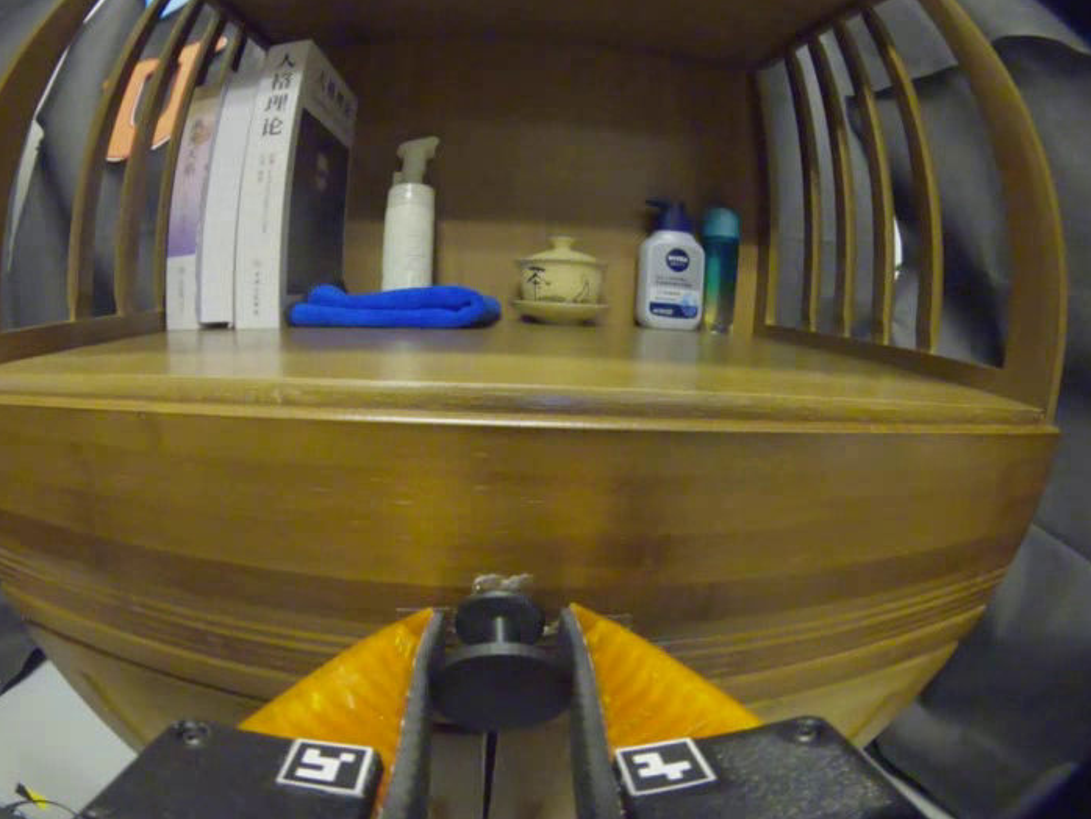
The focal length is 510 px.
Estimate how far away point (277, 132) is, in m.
0.28
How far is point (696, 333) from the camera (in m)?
0.42
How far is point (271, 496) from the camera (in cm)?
13.7
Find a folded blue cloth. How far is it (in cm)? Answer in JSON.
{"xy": [393, 308], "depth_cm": 33.1}
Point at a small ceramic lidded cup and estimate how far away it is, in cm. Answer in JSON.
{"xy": [561, 277], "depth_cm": 38.6}
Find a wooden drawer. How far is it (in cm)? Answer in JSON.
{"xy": [496, 516], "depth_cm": 13.9}
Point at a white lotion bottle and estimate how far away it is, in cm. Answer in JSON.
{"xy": [668, 269], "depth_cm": 42.1}
